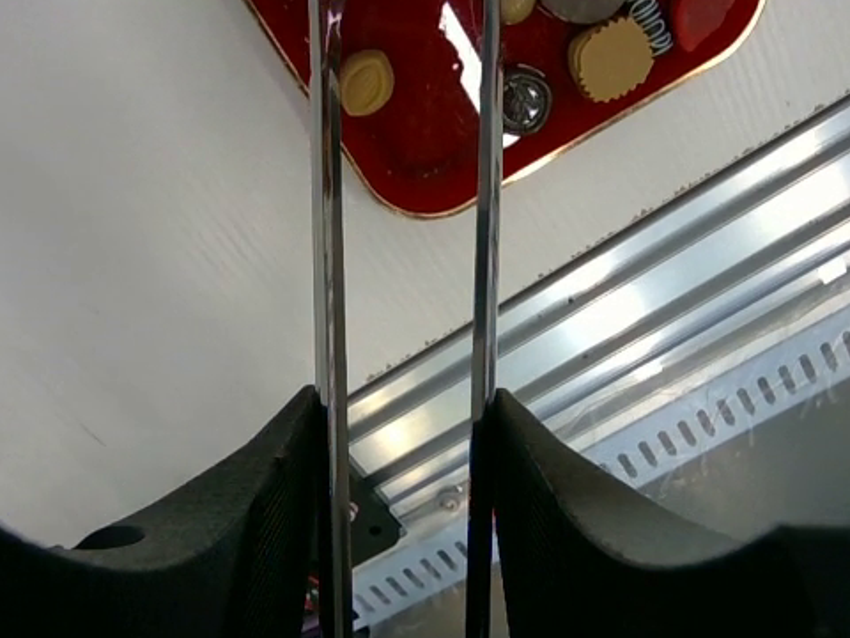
I need the distance from the fingertips to the red tray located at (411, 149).
6.3 in

